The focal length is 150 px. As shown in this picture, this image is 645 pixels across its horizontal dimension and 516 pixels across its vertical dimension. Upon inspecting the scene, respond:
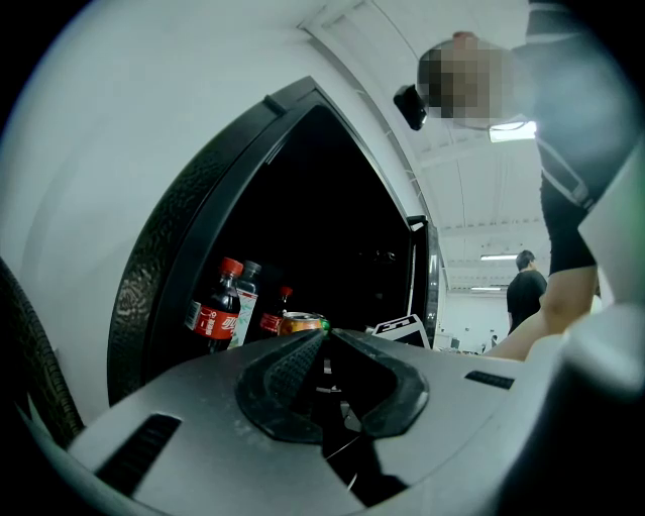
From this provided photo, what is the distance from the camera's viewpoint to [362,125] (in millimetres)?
1052

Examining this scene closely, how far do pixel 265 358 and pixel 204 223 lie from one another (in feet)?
0.24

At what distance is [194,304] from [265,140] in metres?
0.17

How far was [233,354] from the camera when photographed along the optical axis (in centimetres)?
6.7

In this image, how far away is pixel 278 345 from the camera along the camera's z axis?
0.08 metres

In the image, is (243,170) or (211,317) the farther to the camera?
(211,317)

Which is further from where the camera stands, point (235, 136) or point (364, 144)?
point (364, 144)

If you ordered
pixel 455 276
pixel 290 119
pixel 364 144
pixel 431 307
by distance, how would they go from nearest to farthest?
pixel 290 119 < pixel 364 144 < pixel 431 307 < pixel 455 276

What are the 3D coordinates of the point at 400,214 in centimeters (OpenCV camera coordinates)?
(15.2, -8.5, 27.2)

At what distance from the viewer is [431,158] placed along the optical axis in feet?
4.77

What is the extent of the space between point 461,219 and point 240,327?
355.2cm

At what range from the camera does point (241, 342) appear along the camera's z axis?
9.32 inches

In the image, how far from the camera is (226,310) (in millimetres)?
148

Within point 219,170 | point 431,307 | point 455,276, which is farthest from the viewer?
point 455,276

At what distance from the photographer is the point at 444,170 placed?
1.61 meters

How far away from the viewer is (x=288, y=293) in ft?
0.99

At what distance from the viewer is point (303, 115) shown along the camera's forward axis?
110 millimetres

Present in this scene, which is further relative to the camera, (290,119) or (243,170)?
(290,119)

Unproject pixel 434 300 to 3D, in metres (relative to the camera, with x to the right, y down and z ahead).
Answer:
(0.223, 0.085, 0.258)

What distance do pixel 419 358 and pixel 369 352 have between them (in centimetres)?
2.6

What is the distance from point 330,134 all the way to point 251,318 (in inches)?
14.14

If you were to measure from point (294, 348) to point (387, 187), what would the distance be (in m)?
0.26

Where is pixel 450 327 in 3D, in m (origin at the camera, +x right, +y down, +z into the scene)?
(4.874, 2.675, 4.478)
